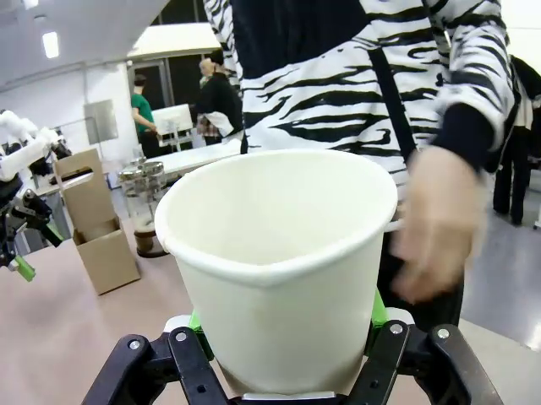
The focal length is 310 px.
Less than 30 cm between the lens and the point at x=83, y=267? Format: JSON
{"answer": false}
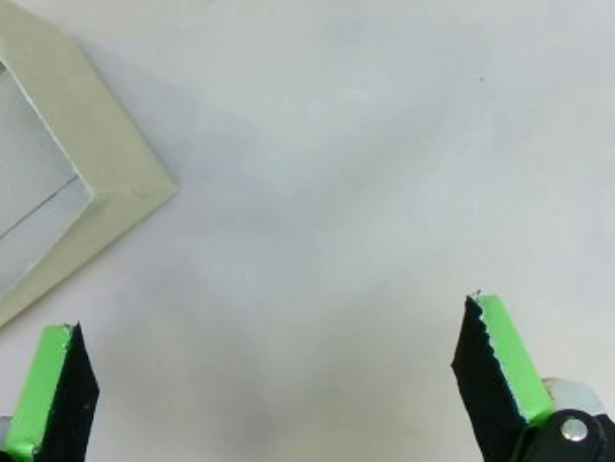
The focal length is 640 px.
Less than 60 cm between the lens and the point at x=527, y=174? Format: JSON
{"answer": true}
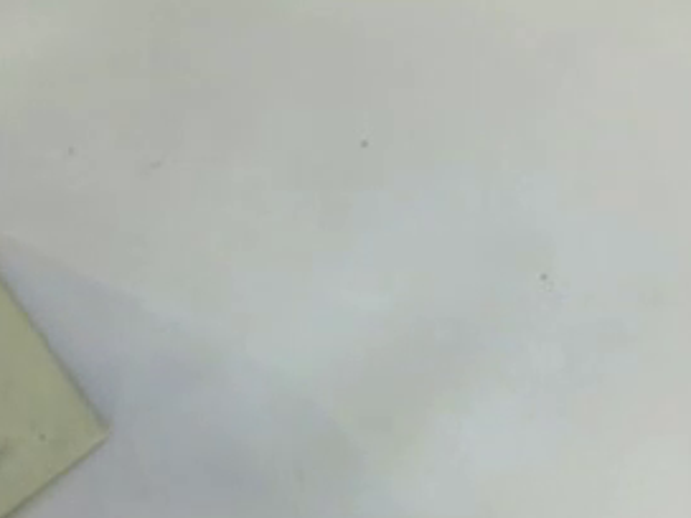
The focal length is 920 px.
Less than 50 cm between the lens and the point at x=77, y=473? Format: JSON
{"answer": true}
